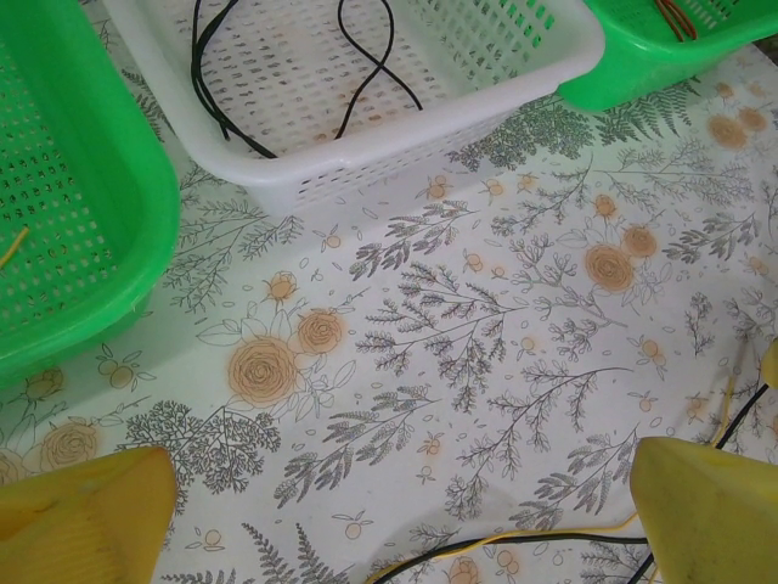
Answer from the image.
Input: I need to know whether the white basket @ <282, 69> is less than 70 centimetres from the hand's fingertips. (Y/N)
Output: Y
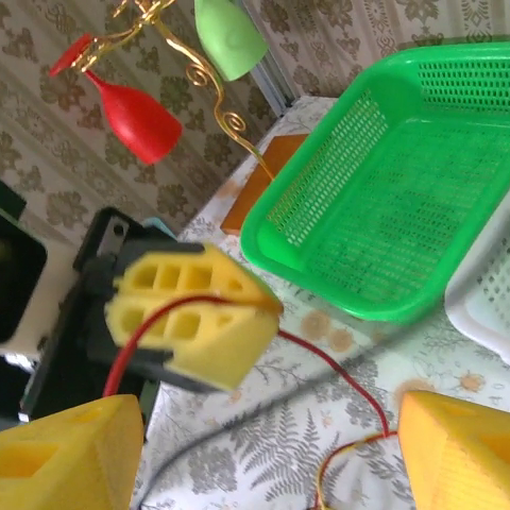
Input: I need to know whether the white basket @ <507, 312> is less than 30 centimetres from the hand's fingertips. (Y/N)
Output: N
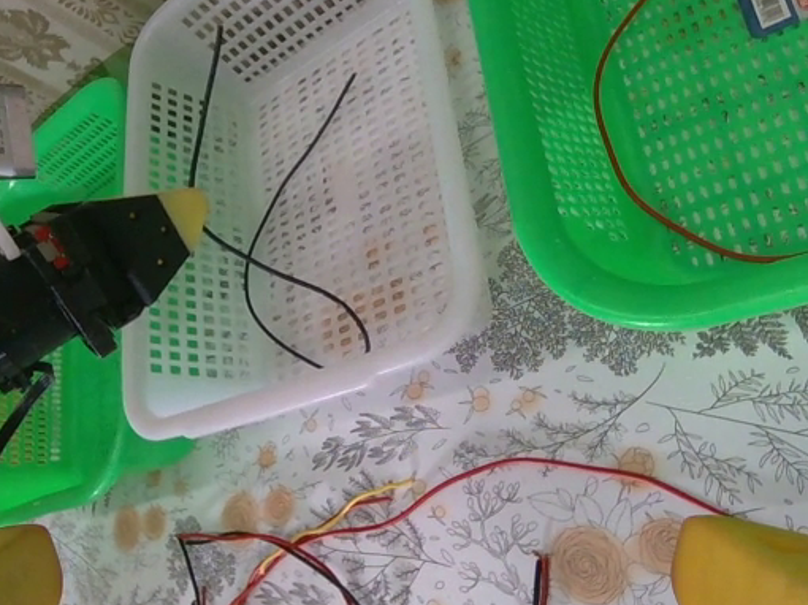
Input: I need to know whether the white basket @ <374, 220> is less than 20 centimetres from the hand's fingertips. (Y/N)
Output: N
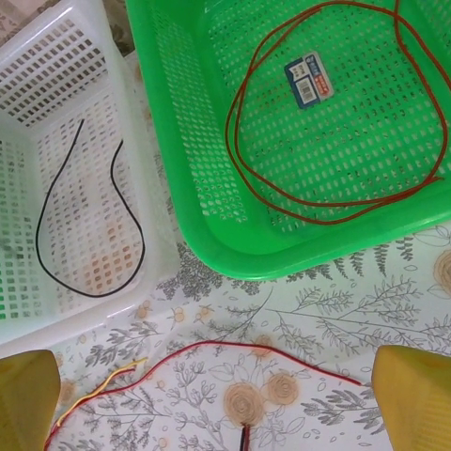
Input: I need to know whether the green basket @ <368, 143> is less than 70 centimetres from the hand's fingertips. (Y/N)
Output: Y
